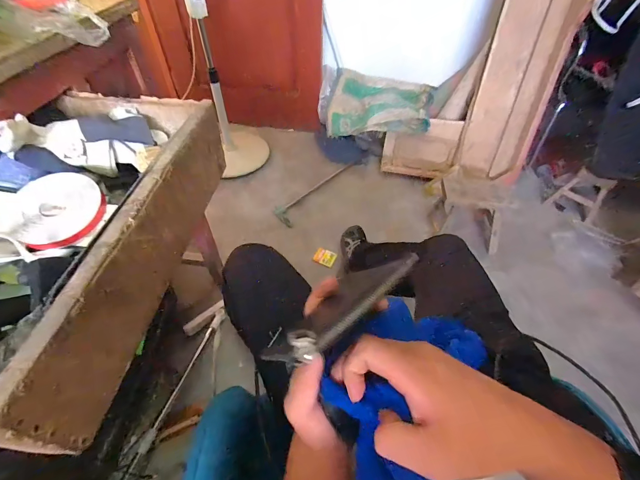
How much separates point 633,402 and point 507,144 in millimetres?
1030

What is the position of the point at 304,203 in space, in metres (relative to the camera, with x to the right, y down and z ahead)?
(-0.070, -0.170, 1.456)

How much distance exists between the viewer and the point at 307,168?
5.320 feet

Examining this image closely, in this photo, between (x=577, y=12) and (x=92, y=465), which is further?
(x=577, y=12)

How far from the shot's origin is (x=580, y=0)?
1.069m

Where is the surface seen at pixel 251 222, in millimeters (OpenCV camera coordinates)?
(-292, -73, 1341)

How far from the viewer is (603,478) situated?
8.19 inches

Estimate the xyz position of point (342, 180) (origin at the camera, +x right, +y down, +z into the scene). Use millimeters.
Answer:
(112, -289, 1547)

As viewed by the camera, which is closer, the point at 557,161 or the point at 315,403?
the point at 315,403

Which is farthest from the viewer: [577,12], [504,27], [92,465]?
[504,27]

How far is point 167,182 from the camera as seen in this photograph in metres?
0.357

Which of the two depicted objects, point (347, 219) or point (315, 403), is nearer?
point (315, 403)

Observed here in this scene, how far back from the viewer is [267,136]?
1.813 meters

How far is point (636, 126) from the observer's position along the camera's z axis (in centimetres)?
107.8

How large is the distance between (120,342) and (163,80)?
70.16 inches

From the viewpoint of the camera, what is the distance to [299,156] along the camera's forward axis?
5.510ft

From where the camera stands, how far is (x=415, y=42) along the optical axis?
72.04 inches

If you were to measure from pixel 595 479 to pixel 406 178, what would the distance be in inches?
55.04

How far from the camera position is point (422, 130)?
1.406 metres

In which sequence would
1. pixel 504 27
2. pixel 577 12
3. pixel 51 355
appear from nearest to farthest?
pixel 51 355, pixel 577 12, pixel 504 27

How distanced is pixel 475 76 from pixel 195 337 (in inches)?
59.75

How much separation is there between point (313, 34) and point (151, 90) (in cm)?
90.5

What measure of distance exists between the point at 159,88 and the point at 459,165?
1599 millimetres
